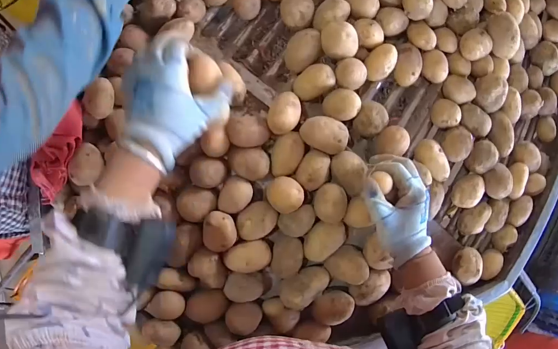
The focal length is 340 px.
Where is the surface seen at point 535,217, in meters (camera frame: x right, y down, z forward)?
(0.448, 0.086, 0.448)

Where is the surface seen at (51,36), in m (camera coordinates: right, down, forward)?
(-0.184, -0.111, 0.210)

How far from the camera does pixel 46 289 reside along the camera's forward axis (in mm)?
234

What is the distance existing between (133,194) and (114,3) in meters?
0.188

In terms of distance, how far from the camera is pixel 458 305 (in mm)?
337

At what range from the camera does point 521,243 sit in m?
0.445

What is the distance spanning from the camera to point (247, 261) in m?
0.422

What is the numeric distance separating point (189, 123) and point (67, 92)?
0.413ft

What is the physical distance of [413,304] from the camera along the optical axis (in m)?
0.343

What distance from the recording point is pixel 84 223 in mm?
272

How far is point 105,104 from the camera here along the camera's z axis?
395 mm

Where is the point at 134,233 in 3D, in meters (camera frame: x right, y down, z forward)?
(-0.131, 0.057, 0.285)

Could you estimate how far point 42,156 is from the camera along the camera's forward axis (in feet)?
1.141

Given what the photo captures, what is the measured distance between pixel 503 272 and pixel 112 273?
22.22 inches

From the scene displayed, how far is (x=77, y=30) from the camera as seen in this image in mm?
226

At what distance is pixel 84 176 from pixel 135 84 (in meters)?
0.164
